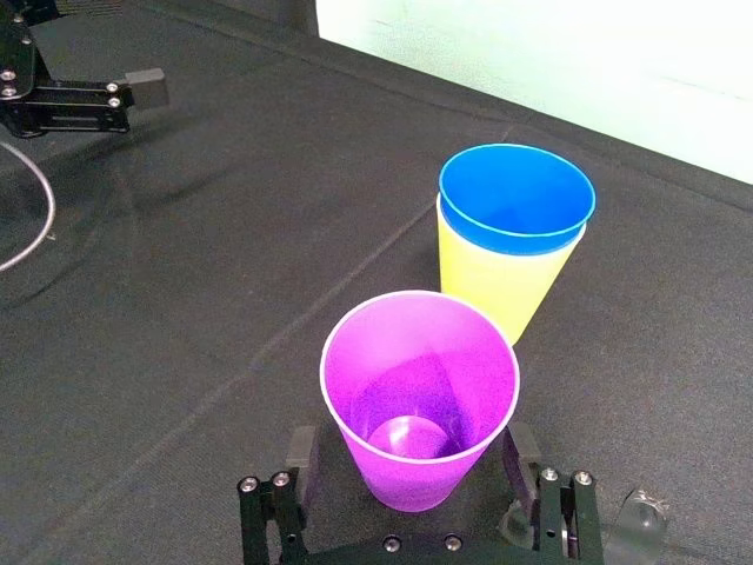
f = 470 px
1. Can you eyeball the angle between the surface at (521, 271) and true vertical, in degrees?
7
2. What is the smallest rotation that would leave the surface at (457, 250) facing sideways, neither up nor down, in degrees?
5
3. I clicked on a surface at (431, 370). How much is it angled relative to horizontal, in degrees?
85
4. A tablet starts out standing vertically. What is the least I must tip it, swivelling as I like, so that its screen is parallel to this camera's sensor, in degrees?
48
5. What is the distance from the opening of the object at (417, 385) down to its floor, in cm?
8.1
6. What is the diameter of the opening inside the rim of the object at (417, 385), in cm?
6.0
